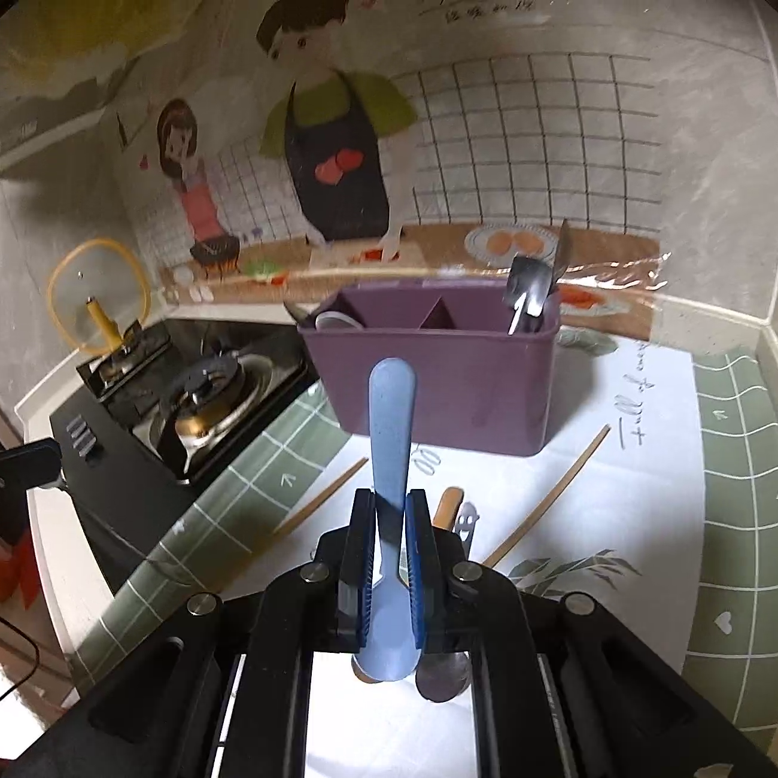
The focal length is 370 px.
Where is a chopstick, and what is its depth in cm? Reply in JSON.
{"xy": [566, 479], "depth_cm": 24.2}
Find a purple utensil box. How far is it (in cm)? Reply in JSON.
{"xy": [483, 395], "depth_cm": 24.3}
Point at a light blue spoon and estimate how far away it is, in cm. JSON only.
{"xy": [390, 655], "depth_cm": 10.8}
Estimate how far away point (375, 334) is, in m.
0.242
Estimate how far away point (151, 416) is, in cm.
42.8
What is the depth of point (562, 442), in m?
0.267
